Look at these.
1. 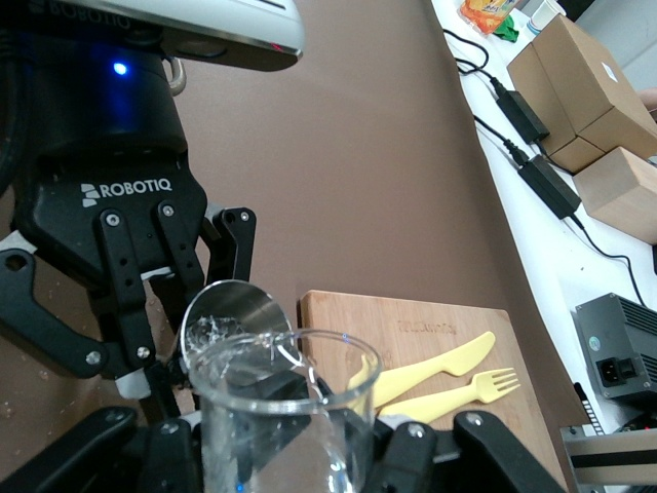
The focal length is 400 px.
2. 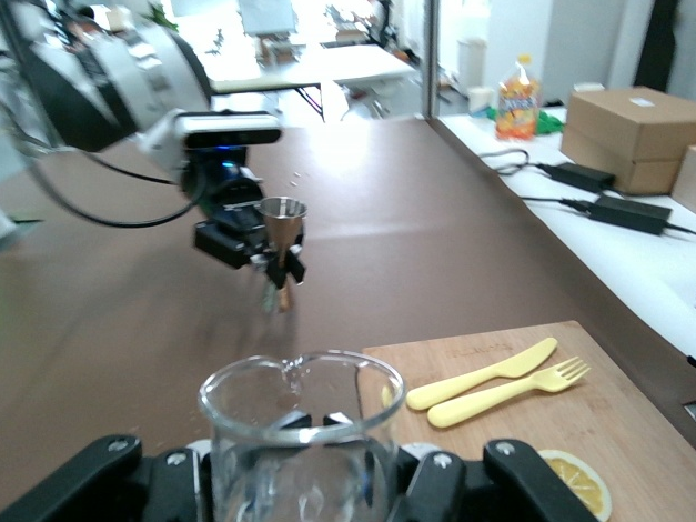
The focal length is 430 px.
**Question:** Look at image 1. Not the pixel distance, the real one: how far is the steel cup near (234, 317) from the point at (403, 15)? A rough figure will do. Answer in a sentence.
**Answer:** The Euclidean distance from the steel cup near (234, 317) to the point at (403, 15) measures 0.75 m.

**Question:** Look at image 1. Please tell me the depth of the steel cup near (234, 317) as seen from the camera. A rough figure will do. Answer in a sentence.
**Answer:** The steel cup near (234, 317) lies at roughly 0.16 m from the camera.

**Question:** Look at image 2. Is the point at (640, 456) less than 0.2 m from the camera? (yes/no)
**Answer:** no

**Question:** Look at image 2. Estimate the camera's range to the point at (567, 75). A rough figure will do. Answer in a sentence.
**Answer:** The point at (567, 75) has a depth from the camera of 2.47 m.

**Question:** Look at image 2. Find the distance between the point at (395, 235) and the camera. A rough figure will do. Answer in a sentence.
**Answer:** The camera is separated from the point at (395, 235) by 0.70 m.

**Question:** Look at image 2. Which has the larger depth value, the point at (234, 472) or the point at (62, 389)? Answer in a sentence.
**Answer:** For the point at (234, 472) versus the point at (62, 389), the deeper object is the point at (62, 389).

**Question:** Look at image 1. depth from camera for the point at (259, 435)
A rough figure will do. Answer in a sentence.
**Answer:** The point at (259, 435) has a depth from the camera of 0.09 m.

